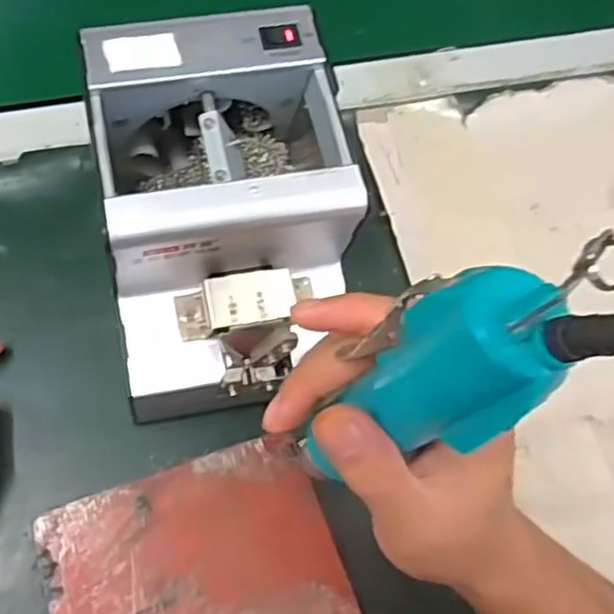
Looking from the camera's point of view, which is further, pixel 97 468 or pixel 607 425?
pixel 607 425

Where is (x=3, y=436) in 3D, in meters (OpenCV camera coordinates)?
(-0.181, 0.076, 0.408)

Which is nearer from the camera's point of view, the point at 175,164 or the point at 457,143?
the point at 175,164

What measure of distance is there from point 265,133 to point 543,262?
0.219m

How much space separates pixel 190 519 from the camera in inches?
14.82

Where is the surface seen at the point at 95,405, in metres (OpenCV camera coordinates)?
(-0.131, 0.059, 0.427)

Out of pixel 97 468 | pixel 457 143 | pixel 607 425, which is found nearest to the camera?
pixel 97 468

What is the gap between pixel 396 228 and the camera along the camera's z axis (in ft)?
1.637

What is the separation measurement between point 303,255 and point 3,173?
0.220 m

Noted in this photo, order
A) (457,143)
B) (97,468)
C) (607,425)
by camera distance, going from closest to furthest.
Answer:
1. (97,468)
2. (607,425)
3. (457,143)

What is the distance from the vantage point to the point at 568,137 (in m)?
0.545

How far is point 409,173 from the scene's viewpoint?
0.514m

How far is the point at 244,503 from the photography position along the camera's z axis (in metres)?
0.385

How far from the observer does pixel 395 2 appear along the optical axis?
69.5cm

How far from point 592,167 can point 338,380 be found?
335mm

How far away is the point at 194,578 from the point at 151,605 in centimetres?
2.4

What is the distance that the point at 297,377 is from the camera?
1.011ft

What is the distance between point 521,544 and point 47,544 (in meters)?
0.223

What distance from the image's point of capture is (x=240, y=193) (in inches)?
12.80

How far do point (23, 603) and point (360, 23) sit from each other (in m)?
0.591

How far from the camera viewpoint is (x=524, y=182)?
52.6 cm

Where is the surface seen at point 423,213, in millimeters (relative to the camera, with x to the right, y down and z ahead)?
(76, -66, 504)

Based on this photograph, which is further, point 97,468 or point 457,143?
point 457,143
